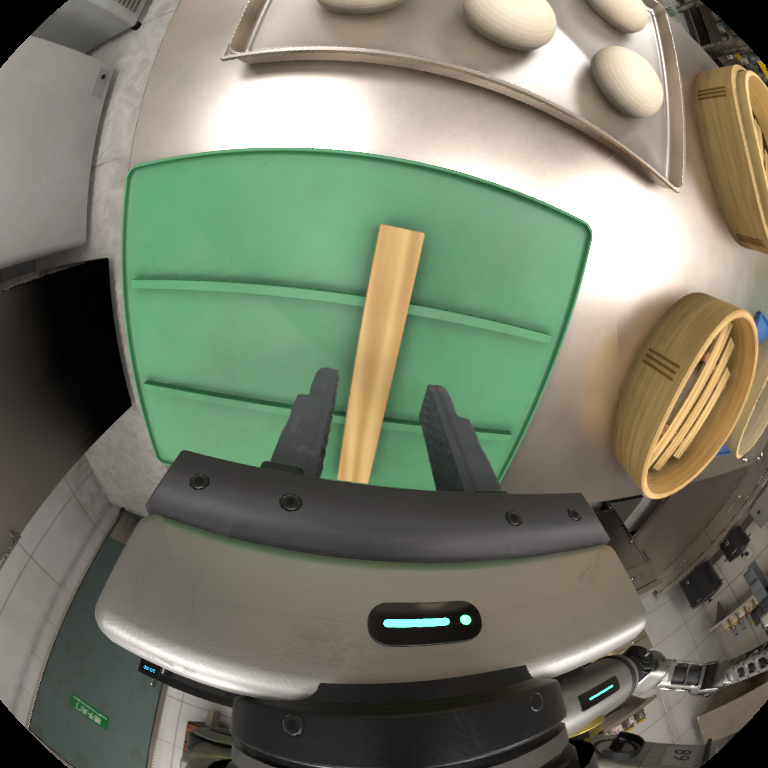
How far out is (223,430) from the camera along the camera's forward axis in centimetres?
25.9

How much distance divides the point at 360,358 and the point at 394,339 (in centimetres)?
2.8

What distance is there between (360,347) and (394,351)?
25 millimetres

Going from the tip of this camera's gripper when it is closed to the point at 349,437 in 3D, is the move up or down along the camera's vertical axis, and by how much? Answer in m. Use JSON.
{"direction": "down", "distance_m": 0.040}

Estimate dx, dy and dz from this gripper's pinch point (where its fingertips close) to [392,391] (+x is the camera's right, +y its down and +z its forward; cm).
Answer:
(0.9, 0.1, 9.3)

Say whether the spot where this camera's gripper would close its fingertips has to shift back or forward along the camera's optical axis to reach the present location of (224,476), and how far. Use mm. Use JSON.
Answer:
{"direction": "back", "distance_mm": 96}

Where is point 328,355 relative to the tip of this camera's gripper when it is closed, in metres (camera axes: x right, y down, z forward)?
(-0.041, -0.027, 0.076)

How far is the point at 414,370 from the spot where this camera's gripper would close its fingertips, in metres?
0.090

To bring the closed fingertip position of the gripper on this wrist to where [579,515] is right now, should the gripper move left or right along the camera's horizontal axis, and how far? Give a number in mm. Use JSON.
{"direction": "right", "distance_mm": 54}

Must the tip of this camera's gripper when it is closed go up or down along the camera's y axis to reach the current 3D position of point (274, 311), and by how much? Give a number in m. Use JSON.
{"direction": "up", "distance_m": 0.059}

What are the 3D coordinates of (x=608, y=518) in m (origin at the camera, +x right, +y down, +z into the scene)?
(1.460, 0.874, 1.427)

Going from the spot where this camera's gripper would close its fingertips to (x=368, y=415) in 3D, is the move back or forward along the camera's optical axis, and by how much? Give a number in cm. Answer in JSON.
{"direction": "forward", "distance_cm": 8.6}

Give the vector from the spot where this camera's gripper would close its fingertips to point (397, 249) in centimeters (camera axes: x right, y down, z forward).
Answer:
(1.1, -9.2, 2.9)

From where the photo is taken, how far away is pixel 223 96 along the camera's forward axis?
128 mm

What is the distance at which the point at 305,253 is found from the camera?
0.192 m

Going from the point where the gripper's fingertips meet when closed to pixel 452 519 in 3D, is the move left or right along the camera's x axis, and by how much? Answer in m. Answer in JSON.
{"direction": "right", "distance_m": 0.017}

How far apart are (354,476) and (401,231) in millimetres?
210

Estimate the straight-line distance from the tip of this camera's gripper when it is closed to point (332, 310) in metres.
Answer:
0.091

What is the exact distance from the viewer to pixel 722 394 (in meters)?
0.247

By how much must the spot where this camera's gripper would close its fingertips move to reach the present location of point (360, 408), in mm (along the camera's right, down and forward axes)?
(-17, 14, 83)
